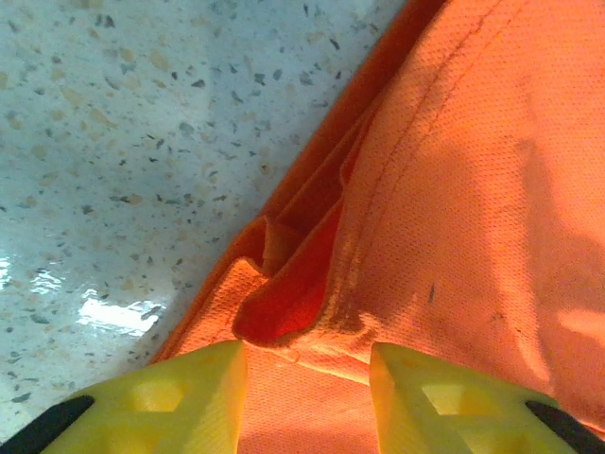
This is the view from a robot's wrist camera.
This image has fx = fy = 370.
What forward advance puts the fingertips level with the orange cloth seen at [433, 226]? roughly 1.4 inches
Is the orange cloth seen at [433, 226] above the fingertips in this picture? yes
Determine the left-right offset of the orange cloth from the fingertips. right: 1.5 inches
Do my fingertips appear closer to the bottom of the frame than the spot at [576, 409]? no
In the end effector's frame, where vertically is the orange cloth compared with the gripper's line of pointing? up: 0.8 inches
